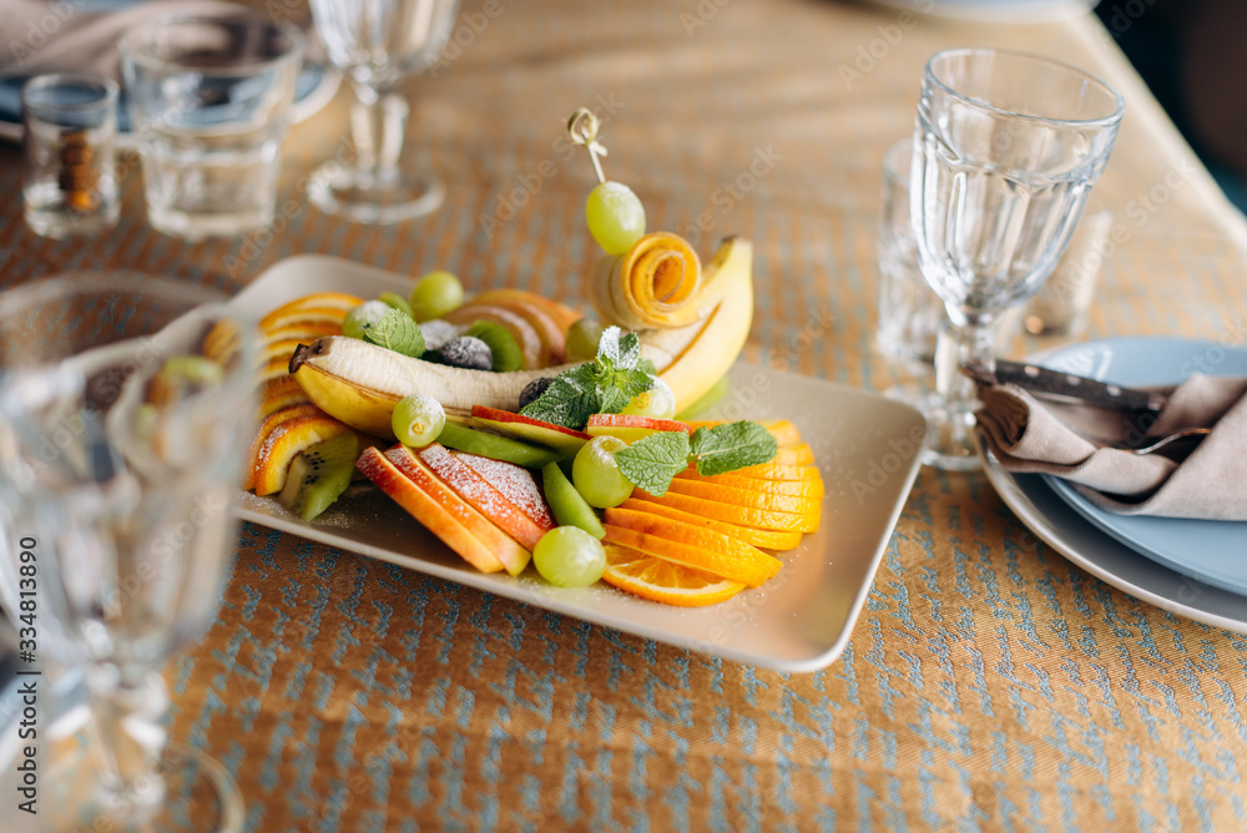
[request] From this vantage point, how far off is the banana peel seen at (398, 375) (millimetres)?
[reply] 575 millimetres, roughly.
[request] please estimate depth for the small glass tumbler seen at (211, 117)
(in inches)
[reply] Estimated at 30.5 inches.
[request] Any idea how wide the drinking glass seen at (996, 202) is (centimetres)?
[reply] roughly 7.2 centimetres
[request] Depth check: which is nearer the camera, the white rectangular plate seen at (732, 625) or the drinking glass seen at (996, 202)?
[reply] the white rectangular plate
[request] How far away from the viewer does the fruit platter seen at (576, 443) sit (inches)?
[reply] Roughly 22.6 inches from the viewpoint.
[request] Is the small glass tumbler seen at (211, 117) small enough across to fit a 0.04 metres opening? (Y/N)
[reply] N
